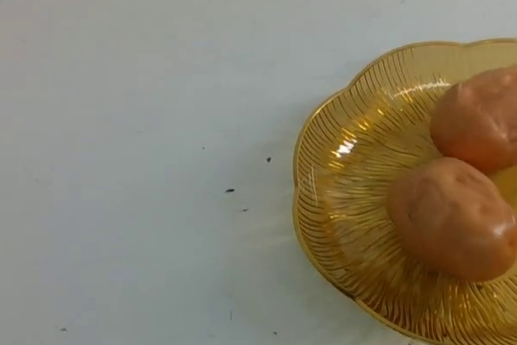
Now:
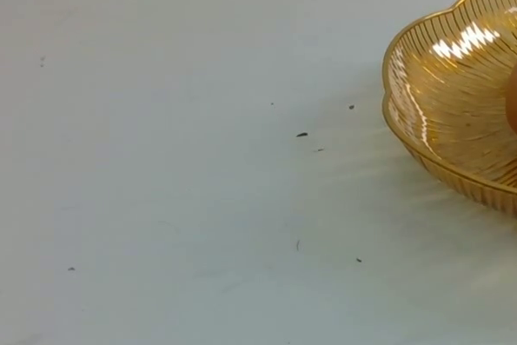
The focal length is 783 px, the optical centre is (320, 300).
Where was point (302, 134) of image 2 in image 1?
[229, 190]
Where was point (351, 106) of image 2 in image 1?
[267, 156]
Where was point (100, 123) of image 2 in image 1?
[57, 158]
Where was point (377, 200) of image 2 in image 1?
[287, 270]
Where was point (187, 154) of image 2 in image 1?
[136, 204]
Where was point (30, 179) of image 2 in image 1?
[9, 224]
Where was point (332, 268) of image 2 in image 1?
[254, 338]
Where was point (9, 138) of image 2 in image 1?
out of view
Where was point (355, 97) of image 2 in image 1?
[270, 145]
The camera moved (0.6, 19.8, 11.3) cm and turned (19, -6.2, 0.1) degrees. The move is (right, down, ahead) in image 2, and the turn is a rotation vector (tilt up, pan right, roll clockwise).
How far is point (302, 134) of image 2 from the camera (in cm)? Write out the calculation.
Match in image 1: (229, 190)
Lens distortion: small
With the camera's turn undone = (229, 190) rotated by (-19, 6.2, -0.1) degrees = (315, 452)
Disparity in y = 452 - 134 = 318 px
Pixels from centre = 452 - 300 = 152 px
Depth = (focal length * move down - pixels from centre * move ahead) / disparity = (783 * 19.8 - 152 * 11.3) / 318 = (15503.4 - 1717.6) / 318 = 13785.8 / 318 = 43.4 cm
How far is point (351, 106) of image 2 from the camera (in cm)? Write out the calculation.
Match in image 1: (267, 156)
Lens distortion: small
With the camera's turn undone = (267, 156) rotated by (-19, 6.2, -0.1) degrees = (353, 418)
Disparity in y = 418 - 106 = 312 px
Pixels from centre = 418 - 300 = 118 px
Depth = (focal length * move down - pixels from centre * move ahead) / disparity = (783 * 19.8 - 118 * 11.3) / 312 = (15503.4 - 1333.4) / 312 = 14170 / 312 = 45.4 cm
